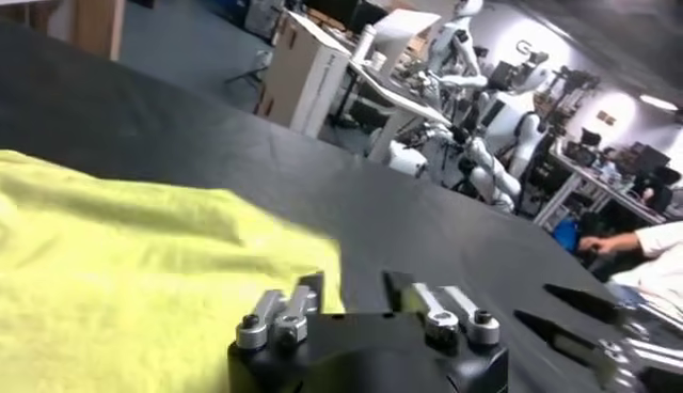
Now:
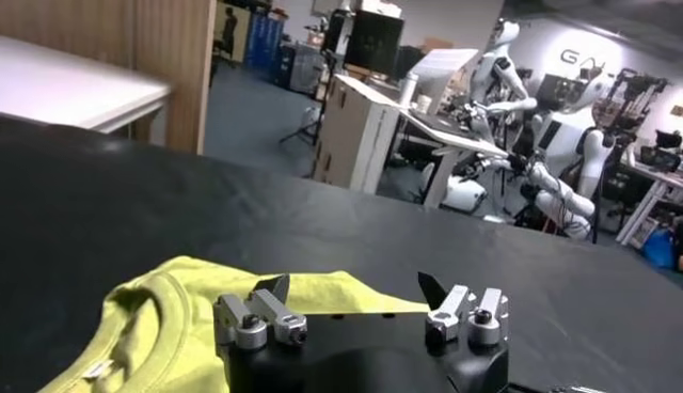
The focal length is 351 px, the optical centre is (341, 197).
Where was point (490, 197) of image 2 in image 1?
[431, 169]
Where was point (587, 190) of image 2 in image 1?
[516, 170]
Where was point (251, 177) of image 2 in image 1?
[156, 89]
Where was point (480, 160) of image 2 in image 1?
[426, 130]
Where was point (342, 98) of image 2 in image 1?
[291, 38]
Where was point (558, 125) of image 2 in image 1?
[502, 105]
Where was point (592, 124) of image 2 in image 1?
[532, 109]
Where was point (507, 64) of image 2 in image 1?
[465, 38]
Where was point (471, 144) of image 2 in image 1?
[417, 108]
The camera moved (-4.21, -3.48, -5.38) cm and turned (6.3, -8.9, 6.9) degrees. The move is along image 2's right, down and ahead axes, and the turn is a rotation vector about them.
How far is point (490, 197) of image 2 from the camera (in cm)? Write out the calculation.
In image 1: (431, 169)
Lens distortion: small
With the camera's turn undone = (431, 169) rotated by (-6.3, 8.9, -6.9) degrees = (489, 193)
Shift in y = 193 - 197 = -4 px, too small to triangulate
Depth ≈ 372.5 cm
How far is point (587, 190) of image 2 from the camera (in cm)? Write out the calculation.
In image 1: (516, 170)
Lens distortion: small
With the camera's turn undone = (516, 170) rotated by (-6.3, 8.9, -6.9) degrees = (586, 182)
Shift in y = 182 - 190 = -8 px, too small to triangulate
Depth ≈ 182.7 cm
